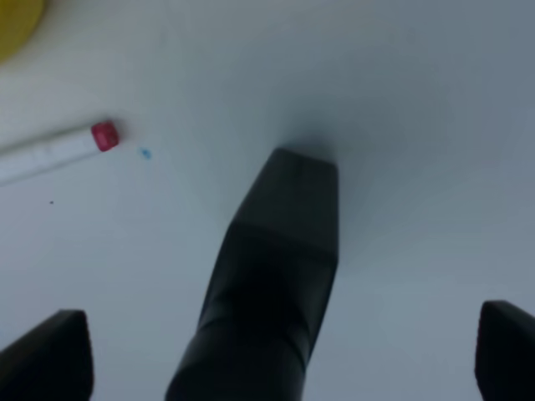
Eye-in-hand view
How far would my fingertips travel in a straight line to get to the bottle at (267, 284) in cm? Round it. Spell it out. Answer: two centimetres
